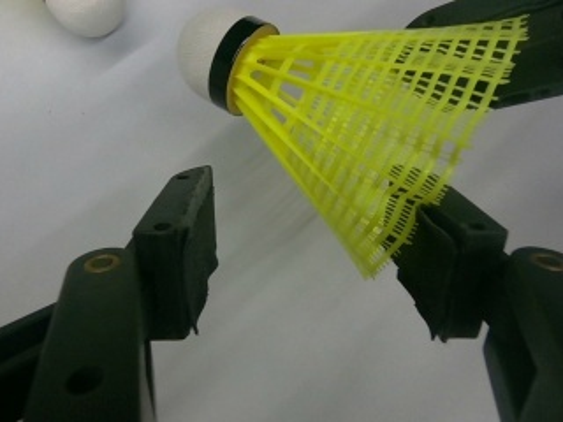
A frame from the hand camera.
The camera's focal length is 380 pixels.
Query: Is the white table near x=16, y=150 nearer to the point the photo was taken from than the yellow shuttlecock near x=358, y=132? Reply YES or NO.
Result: NO
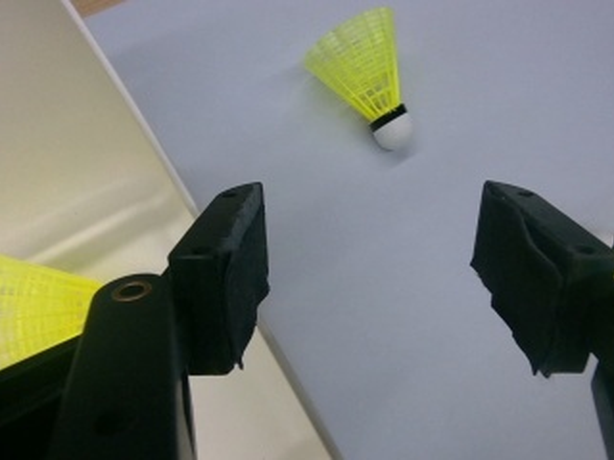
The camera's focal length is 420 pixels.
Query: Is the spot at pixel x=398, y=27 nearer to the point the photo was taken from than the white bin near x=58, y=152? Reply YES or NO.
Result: NO
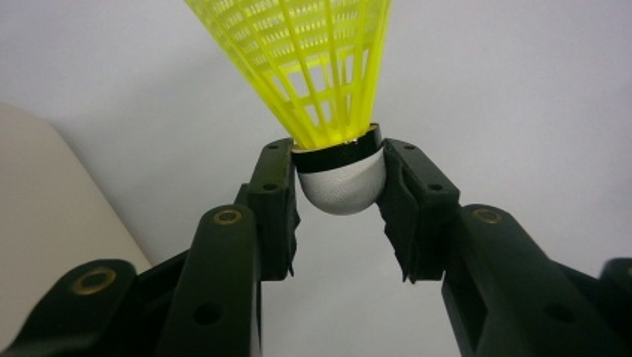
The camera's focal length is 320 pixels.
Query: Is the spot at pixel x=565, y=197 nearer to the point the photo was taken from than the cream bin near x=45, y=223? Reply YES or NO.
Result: NO
